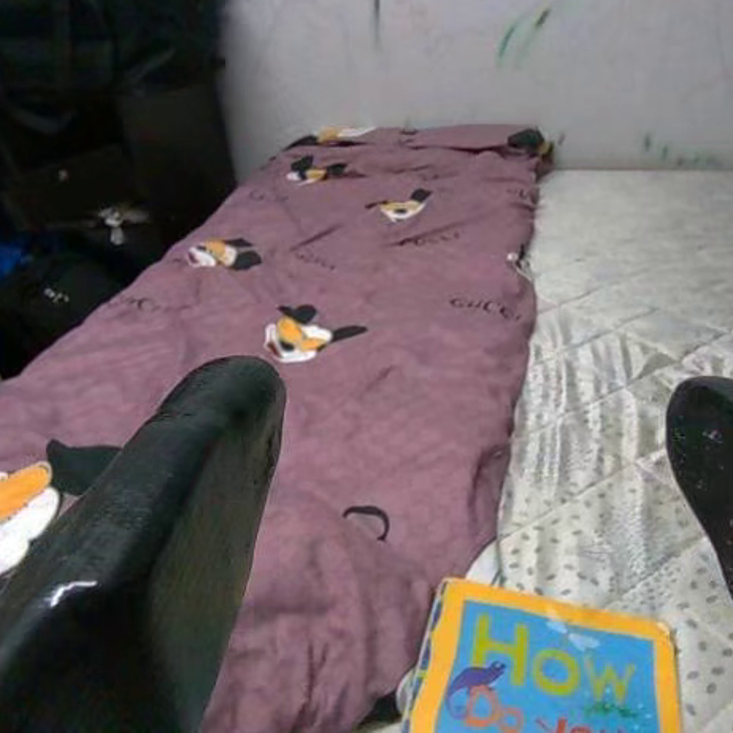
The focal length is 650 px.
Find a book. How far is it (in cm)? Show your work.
Pixel: (549, 679)
Endpoints: (422, 656), (675, 656)
Size in the image = 675 - 422 = 253 px
True size ~ 17.1 cm
Depth = focal length * true size / size in the image = 650 * 17.1 / 253 = 43.9 cm
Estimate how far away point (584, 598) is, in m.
0.487
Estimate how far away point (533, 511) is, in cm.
56.5
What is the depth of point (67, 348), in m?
0.838
